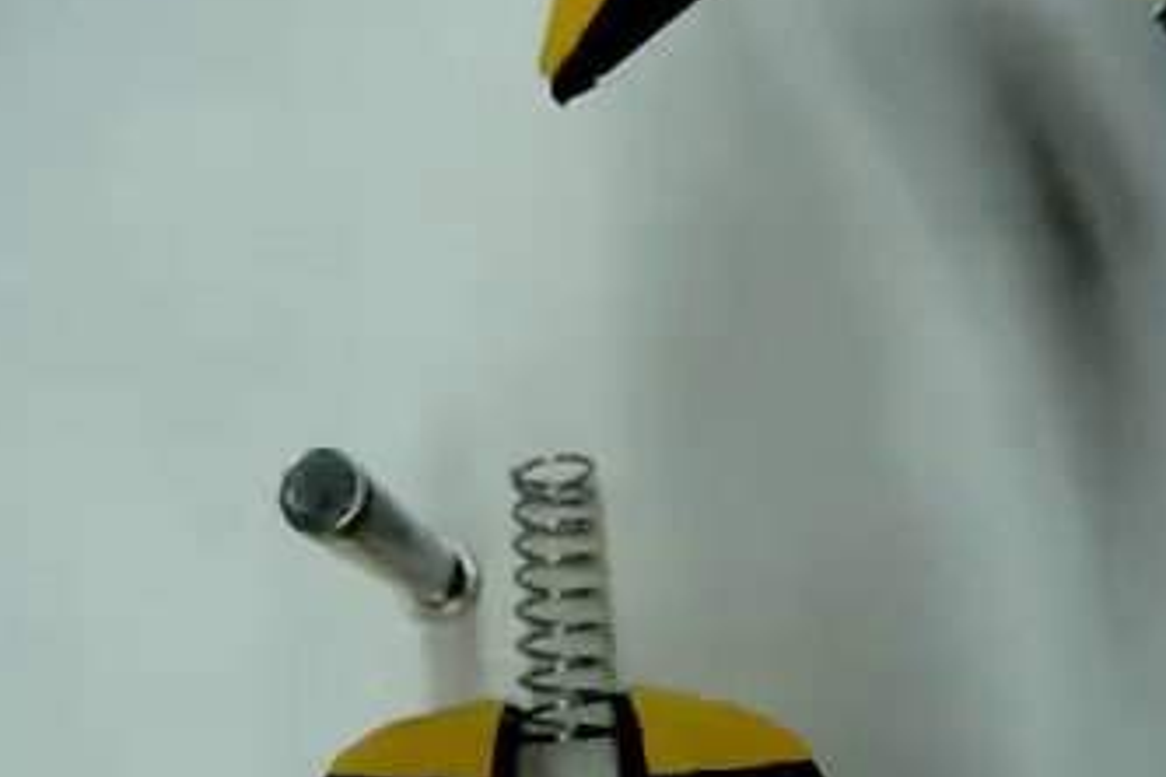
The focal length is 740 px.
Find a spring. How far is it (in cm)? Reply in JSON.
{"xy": [568, 677], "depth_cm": 12.3}
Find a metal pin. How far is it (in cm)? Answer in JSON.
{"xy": [334, 502], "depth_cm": 8.4}
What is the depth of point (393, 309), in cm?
16.5
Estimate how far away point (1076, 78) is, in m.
0.178
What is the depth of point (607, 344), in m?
0.154
